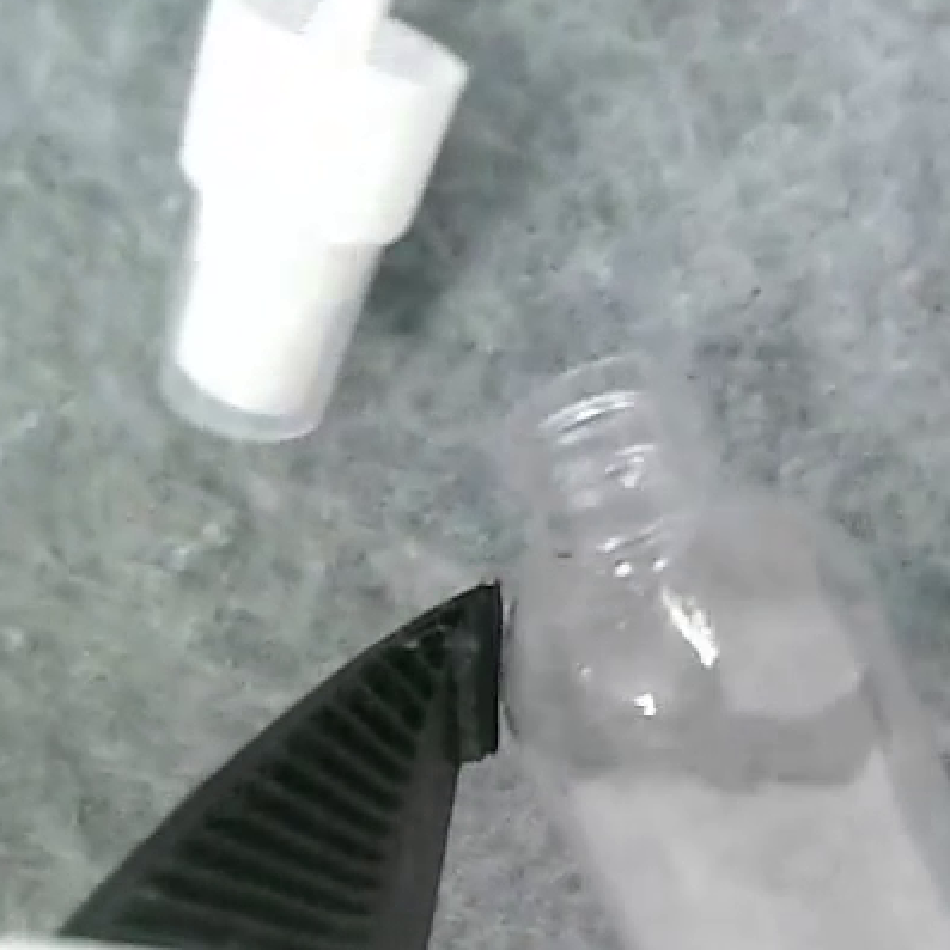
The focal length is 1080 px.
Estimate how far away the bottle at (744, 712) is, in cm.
14.1
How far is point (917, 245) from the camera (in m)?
0.121
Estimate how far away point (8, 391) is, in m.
0.132
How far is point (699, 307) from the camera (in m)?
0.125
